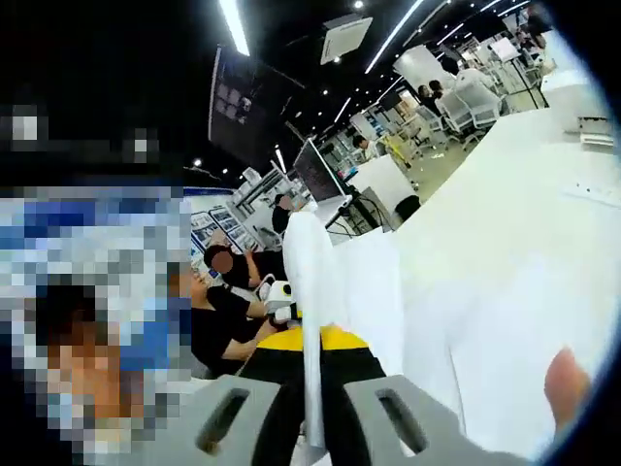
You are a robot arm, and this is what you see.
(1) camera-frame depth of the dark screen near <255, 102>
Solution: 2.0 feet
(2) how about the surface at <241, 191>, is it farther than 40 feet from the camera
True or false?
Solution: False
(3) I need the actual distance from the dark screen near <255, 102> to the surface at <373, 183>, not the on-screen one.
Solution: 5.0 feet
